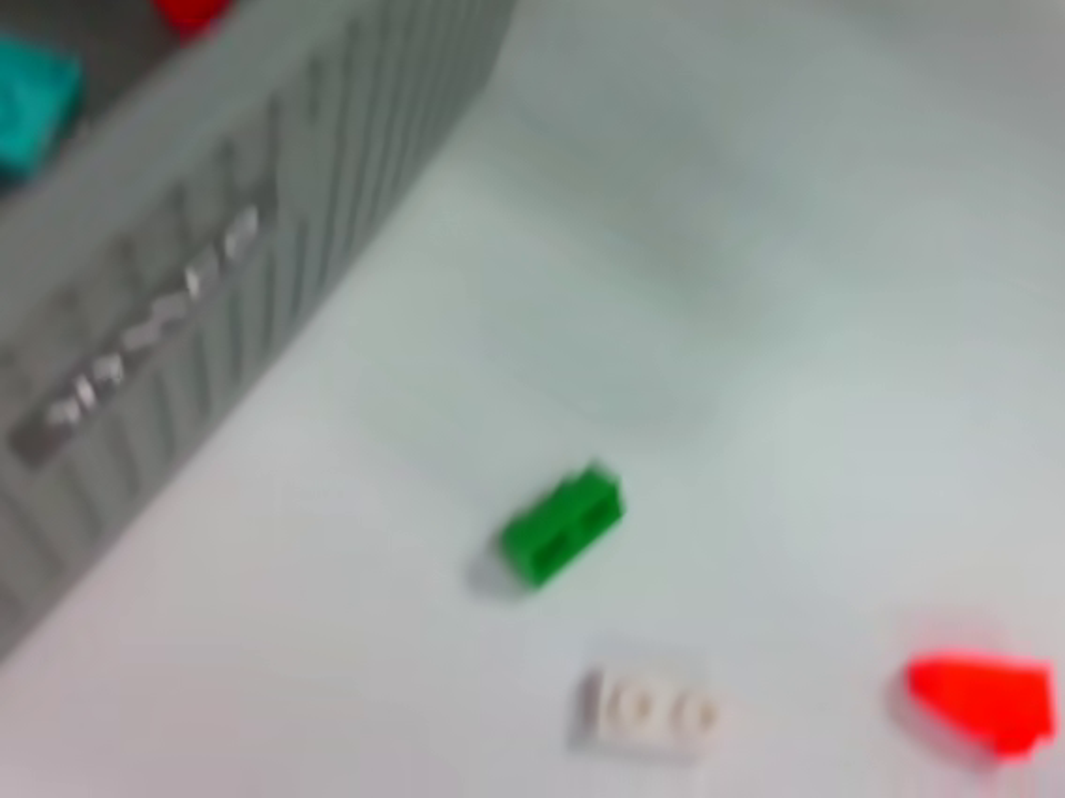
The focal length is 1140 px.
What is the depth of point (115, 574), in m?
0.254
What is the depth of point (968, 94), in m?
0.381
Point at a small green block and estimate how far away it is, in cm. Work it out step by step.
Pixel: (552, 534)
Endpoints: (512, 564), (616, 481)
Size in the image = sqrt((616 - 512)^2 + (564 - 481)^2) = 133 px
Actual size ≈ 3.2 cm
Distance = focal length * actual size / size in the image = 1140 * 3.2 / 133 = 27.4 cm
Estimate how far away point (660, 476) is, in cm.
29.9
